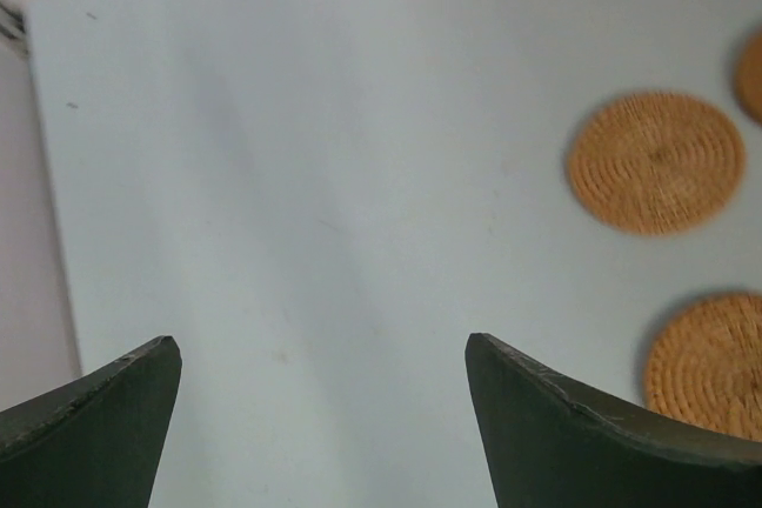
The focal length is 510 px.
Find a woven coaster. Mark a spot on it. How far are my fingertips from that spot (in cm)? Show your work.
Where the fingertips would meet: pixel (320, 347), depth ≈ 14.9 cm
Woven coaster: pixel (656, 158), depth ≈ 32.3 cm
Forward = object depth - fingertip depth = 32.3 - 14.9 = 17.4 cm
Right of the fingertips ≈ 21.5 cm
Down from the fingertips ≈ -9.9 cm
Straight-line distance = √(forward² + right² + down²) = √(17.4² + 21.5² + (-9.9)²) = 29.4 cm
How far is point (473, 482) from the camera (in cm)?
31.6
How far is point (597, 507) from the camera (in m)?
0.08
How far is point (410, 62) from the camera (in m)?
0.40
